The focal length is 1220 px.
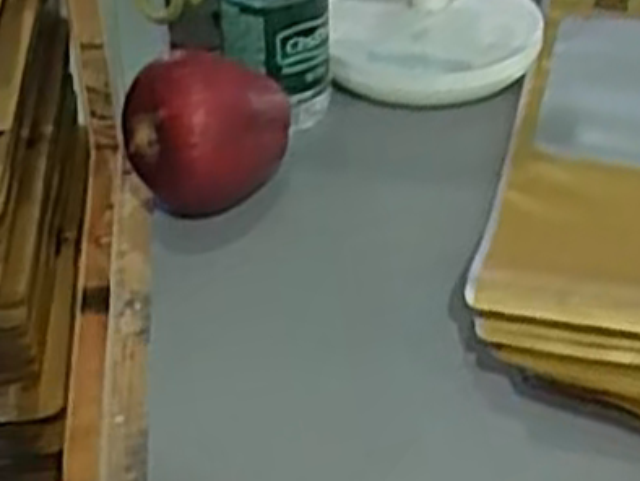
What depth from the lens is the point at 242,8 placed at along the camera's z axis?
0.63 meters

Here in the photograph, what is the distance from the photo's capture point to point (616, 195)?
2.002 feet

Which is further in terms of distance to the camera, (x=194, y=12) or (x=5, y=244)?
(x=194, y=12)

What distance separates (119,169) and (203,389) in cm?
16.7

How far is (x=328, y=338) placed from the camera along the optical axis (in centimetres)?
54.4

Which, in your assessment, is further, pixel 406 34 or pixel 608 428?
pixel 406 34

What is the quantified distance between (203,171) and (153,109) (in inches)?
1.55

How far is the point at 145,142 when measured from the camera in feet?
1.95

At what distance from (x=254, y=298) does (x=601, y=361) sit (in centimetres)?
16.2

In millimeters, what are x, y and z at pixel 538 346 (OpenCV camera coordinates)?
(87, 42, 495)

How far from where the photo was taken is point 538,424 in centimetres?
48.9

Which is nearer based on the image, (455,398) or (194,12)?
(455,398)

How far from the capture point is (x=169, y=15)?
2.298 ft

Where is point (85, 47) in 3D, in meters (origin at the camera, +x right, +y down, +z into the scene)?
(-0.122, -0.100, 0.626)

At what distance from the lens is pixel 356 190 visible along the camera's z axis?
62.1cm

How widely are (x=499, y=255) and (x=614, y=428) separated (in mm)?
95

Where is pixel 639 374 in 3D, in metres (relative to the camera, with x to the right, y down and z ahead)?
(0.123, 0.052, 0.485)

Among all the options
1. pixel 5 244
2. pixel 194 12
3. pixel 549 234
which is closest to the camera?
pixel 5 244

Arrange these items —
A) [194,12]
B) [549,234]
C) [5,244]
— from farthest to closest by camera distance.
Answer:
[194,12]
[549,234]
[5,244]

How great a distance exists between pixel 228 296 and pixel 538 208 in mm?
155

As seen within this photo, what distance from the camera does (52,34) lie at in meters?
0.65

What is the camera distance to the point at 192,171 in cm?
59.0

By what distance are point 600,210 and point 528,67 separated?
0.14 m
